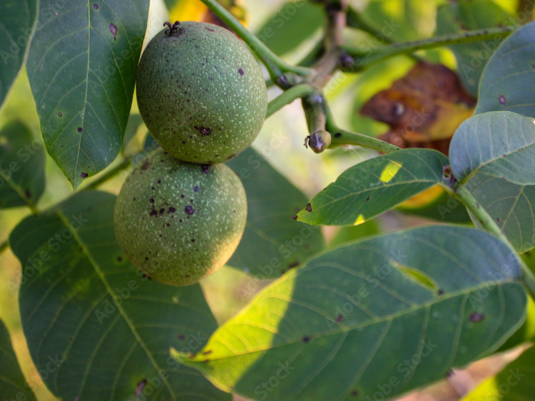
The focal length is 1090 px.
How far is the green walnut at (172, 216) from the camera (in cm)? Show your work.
Edge pixels: (162, 149), (162, 283)
True size ≈ 4.5 cm
Size in pixels = 283 − 149 = 134 px
Distance from the camera = focal length × true size ÷ size in pixels = 1090 × 4.5 ÷ 134 = 36.6 cm
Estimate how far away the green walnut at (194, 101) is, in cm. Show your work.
Edge pixels: (202, 22), (202, 164)
True size ≈ 4.6 cm
Size in pixels = 164 − 22 = 142 px
Distance from the camera = focal length × true size ÷ size in pixels = 1090 × 4.6 ÷ 142 = 35.3 cm
